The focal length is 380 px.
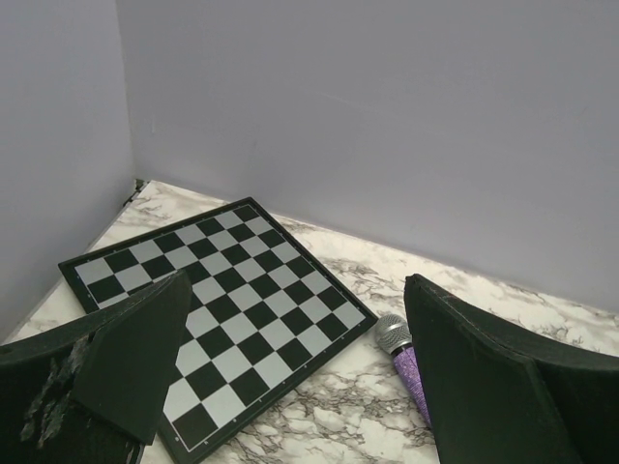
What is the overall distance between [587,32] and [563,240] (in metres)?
0.33

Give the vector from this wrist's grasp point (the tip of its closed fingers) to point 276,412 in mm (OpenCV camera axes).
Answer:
(-36, 189, 297)

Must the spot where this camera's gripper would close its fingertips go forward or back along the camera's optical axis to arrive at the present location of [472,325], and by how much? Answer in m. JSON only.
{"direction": "back", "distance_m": 0.057}

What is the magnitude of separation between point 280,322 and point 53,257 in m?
0.33

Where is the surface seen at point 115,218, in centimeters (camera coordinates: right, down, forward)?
(-31.7, -2.9, 60.7)

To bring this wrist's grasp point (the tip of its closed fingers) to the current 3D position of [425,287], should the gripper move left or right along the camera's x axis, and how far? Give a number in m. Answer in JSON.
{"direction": "right", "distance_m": 0.044}

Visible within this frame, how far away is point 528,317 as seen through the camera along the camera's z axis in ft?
2.17

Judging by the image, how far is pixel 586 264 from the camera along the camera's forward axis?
67.1 cm

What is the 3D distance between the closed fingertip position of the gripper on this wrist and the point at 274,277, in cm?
42.2

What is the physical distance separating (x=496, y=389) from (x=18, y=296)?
0.57 metres

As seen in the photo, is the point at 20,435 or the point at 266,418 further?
the point at 266,418

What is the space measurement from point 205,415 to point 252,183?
0.40m

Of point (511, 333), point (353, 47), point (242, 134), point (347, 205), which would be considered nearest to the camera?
point (511, 333)

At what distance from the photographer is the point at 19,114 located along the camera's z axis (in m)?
0.41

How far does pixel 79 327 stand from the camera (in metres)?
0.09

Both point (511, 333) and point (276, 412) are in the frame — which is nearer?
point (511, 333)

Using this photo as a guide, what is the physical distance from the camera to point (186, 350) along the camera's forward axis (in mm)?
452

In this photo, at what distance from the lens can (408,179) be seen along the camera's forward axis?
62.5 centimetres

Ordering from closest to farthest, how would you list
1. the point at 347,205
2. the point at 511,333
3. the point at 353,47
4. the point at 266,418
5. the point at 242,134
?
the point at 511,333
the point at 266,418
the point at 353,47
the point at 242,134
the point at 347,205

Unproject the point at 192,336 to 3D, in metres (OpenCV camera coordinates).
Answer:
(-0.147, 0.124, 0.466)

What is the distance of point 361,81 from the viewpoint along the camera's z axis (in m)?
0.54

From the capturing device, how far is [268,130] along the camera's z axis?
0.61 m

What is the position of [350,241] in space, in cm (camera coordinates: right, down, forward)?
(7.1, 0.8, 69.8)

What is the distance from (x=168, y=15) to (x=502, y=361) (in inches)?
23.93

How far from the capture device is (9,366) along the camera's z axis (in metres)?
0.06

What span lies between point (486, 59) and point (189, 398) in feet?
1.83

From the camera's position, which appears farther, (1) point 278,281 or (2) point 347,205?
(2) point 347,205
